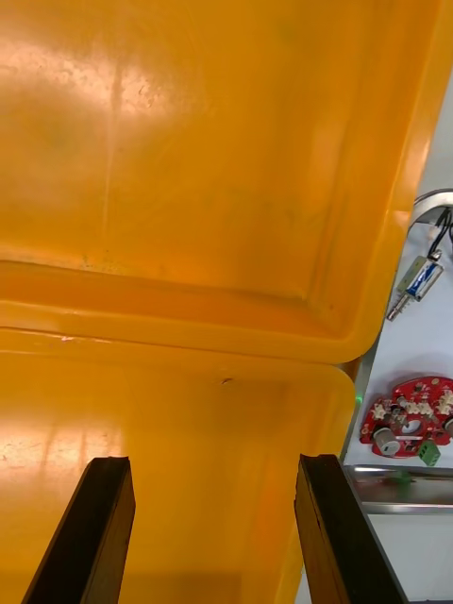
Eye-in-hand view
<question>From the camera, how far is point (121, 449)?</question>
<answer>~28.8 centimetres</answer>
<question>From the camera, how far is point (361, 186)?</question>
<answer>~22.3 centimetres</answer>
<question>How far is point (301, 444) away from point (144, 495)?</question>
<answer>~14.1 centimetres</answer>
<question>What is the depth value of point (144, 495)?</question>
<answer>~30.2 centimetres</answer>
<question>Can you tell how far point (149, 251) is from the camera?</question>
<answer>~25.3 centimetres</answer>
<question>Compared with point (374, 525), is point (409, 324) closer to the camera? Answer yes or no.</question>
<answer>yes</answer>
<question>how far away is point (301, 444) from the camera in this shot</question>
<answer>~25.4 centimetres</answer>
